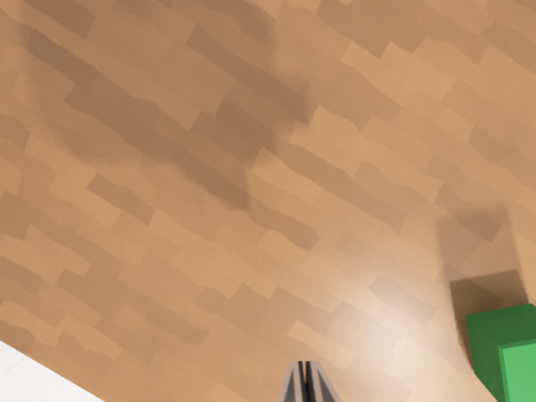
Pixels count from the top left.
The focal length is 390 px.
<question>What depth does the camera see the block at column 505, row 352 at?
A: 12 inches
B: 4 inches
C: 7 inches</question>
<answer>C</answer>
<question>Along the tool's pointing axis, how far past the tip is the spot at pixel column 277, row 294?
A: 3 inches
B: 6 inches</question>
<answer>A</answer>
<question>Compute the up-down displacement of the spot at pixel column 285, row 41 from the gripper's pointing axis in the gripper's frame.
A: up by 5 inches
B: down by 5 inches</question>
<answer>A</answer>
